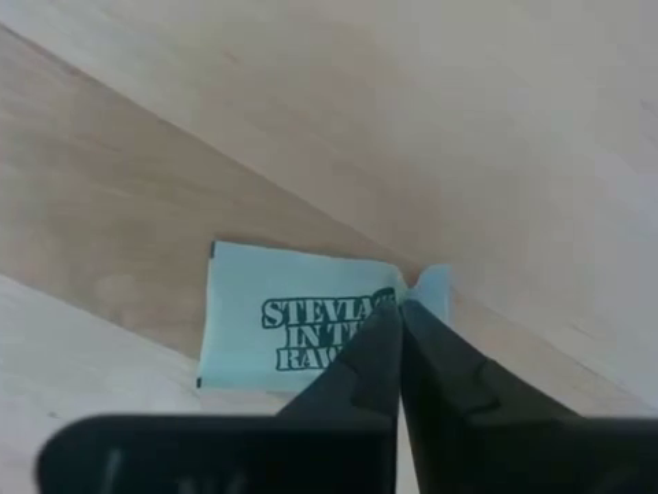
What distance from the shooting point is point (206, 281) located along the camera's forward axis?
9.4 centimetres

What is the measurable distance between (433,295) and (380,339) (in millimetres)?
26

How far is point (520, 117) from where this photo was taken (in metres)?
0.085

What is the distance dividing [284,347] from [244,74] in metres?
0.057

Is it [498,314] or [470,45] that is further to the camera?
[498,314]

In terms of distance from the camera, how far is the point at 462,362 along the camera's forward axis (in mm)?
68

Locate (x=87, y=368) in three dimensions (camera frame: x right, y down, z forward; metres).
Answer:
(-0.053, 0.026, 0.100)

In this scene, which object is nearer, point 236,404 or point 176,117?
point 176,117

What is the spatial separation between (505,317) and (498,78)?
52mm

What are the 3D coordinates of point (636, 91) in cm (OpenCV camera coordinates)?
(6.0, -3.1, 8.4)

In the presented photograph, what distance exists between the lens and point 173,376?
4.00 inches

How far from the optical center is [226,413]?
35mm

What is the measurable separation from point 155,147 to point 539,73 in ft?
0.239

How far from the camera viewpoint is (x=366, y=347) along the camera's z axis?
2.89 inches

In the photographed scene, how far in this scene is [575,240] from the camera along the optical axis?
9.5 centimetres

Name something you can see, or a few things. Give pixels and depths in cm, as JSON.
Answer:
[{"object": "single Stevia packet", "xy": [285, 323], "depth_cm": 9.8}]

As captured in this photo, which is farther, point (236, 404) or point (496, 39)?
point (236, 404)

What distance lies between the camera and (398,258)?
0.094 m
